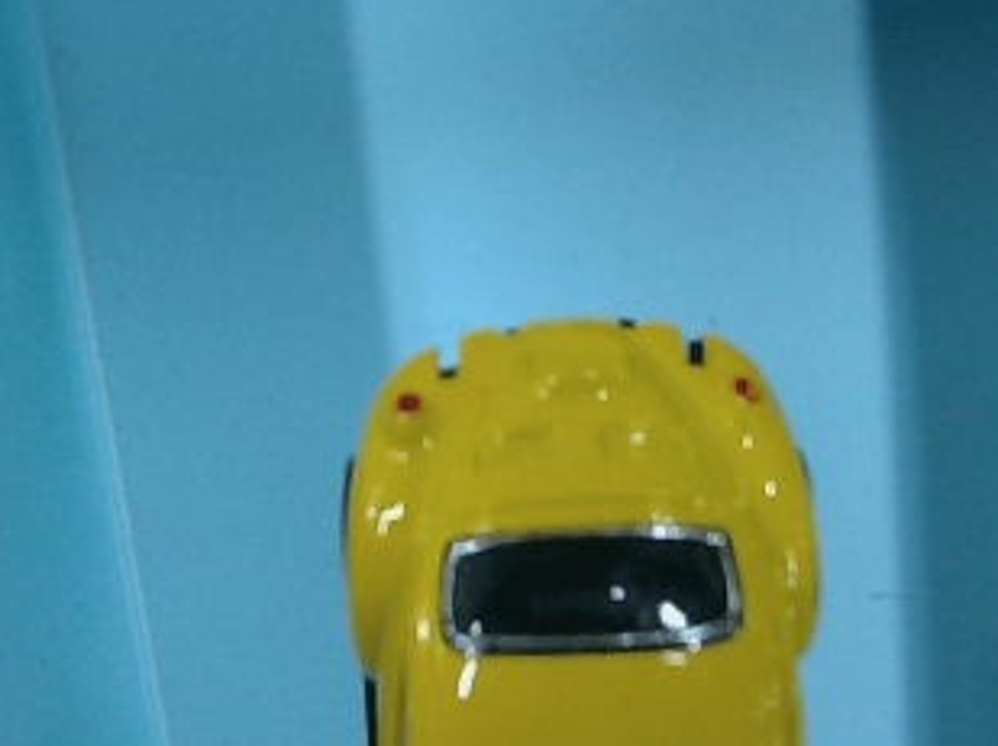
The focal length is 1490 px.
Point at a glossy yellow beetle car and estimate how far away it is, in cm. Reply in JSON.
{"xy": [579, 502], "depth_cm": 14.2}
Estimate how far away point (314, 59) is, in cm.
28.8
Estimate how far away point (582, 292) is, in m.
0.299
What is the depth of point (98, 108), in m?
0.290
